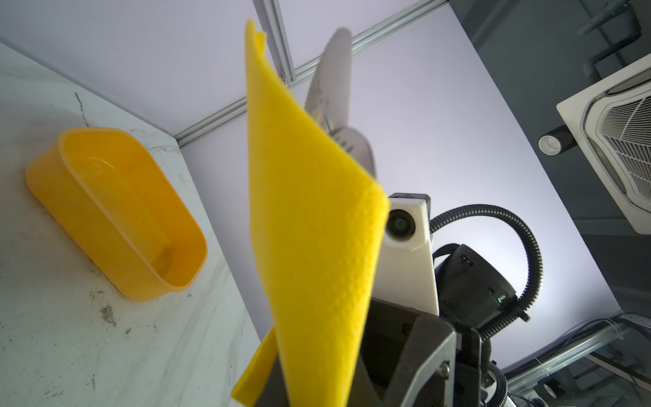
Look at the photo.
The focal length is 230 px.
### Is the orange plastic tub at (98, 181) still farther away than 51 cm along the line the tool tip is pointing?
no

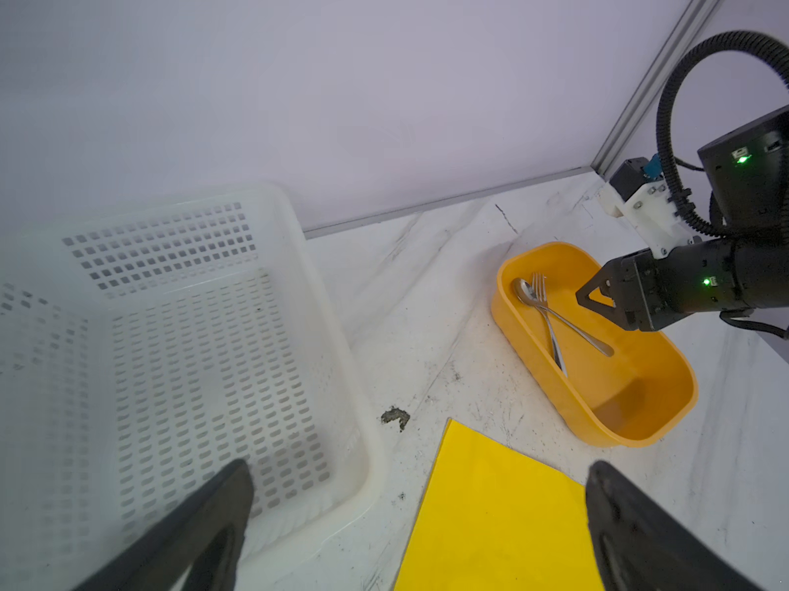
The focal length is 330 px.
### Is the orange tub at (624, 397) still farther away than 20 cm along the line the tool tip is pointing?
yes

